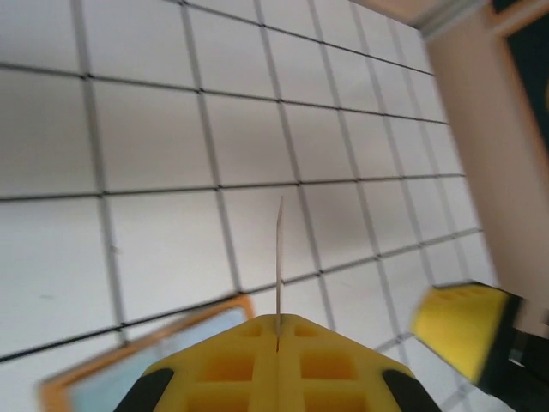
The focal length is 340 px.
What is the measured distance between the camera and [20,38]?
0.253 m

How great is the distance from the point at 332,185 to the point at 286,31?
0.677 feet

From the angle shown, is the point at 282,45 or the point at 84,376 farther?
the point at 282,45

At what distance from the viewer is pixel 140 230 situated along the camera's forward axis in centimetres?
26.8

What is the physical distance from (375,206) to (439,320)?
261 mm

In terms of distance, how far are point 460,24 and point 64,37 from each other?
0.679m

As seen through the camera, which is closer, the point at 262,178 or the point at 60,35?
the point at 60,35

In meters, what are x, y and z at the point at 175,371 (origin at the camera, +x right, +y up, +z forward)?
(-0.018, -0.030, 0.063)

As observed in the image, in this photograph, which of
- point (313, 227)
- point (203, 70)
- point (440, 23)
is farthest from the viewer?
point (440, 23)

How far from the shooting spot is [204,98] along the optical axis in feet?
1.094

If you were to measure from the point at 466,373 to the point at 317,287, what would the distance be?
0.170m

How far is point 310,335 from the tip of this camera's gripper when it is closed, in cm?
1.8

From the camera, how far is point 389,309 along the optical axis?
409 mm

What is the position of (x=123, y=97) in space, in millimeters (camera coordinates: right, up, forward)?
(-127, 94, 286)

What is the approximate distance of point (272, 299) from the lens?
320 mm

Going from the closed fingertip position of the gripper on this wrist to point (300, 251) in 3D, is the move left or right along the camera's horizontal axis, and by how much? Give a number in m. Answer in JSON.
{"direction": "right", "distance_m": 0.027}

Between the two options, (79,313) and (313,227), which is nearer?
(79,313)

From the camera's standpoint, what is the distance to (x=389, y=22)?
0.591 metres

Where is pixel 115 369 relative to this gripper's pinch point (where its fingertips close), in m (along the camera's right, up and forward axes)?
(-0.108, -0.075, 0.133)

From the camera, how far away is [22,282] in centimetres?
21.8

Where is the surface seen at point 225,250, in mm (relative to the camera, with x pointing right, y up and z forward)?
(-43, -38, 305)

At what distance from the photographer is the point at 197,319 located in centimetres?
27.4

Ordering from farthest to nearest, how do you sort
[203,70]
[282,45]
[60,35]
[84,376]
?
[282,45], [203,70], [60,35], [84,376]

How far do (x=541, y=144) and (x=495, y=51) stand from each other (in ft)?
0.619

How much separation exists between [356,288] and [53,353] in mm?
291

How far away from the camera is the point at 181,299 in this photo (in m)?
0.272

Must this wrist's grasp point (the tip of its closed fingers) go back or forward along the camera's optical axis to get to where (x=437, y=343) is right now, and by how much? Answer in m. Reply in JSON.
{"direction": "forward", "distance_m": 0.100}
